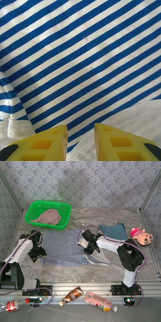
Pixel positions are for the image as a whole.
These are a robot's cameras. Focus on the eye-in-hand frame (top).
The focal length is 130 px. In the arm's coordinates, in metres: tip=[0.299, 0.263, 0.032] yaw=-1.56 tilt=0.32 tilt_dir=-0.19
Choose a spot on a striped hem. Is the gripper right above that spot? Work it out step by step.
Striped hem: at (2, 90)
Going straight down, the gripper lands at: (79, 120)
Gap right in the picture ≈ -0.060 m
Gap up in the picture ≈ 0.028 m
Picture right, in the arm's axes = (cos(yaw), sin(yaw)) = (cos(-1.56), sin(-1.56)) = (0.011, -1.000)
Picture up, in the arm's axes = (-sin(yaw), cos(yaw)) = (1.000, 0.011)
Move = gap right * picture right + gap up * picture up = -0.060 * (0.011, -1.000) + 0.028 * (1.000, 0.011) = (0.027, 0.060) m
Target = tip + move = (0.299, 0.263) + (0.027, 0.060) = (0.326, 0.323) m
Distance to move = sqrt(0.027^2 + 0.060^2) = 0.066 m
Lined up (within 0.02 m)? 0.066 >= 0.02, so no
